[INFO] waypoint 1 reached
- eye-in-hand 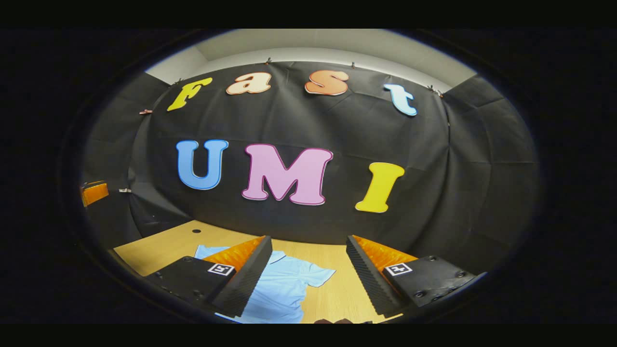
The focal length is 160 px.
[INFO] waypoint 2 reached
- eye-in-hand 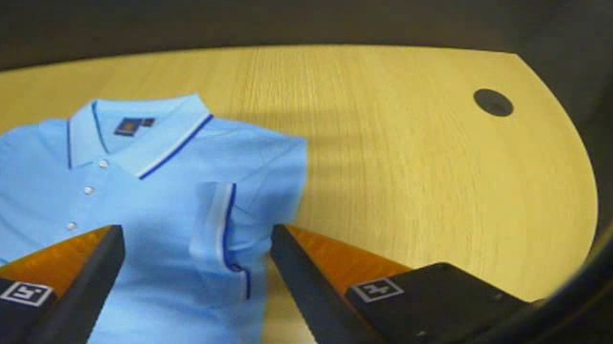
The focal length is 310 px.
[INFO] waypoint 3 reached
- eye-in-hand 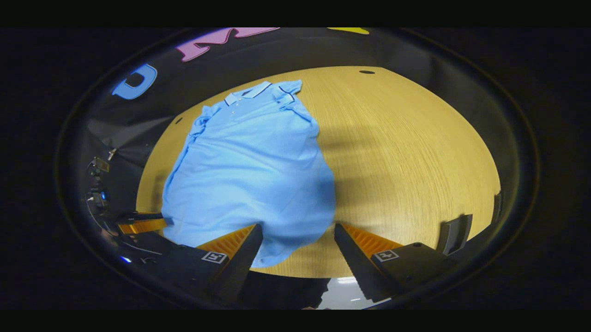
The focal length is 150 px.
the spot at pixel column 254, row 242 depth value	12.6 centimetres
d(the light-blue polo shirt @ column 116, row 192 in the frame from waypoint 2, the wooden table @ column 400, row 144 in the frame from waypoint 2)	29.4 centimetres
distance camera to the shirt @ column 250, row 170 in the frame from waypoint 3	23.5 centimetres
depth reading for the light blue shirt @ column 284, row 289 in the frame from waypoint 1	41.6 centimetres
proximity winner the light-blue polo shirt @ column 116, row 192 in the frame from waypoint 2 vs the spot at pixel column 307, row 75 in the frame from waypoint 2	The light-blue polo shirt @ column 116, row 192 in the frame from waypoint 2
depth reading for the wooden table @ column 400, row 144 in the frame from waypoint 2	31.2 centimetres
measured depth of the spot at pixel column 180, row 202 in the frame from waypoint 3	23.8 centimetres
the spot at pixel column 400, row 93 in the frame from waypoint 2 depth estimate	35.7 centimetres
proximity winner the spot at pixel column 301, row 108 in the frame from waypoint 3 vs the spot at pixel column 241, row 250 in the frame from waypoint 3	The spot at pixel column 241, row 250 in the frame from waypoint 3
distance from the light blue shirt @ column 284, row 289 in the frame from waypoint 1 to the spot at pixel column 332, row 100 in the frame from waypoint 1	83.2 centimetres
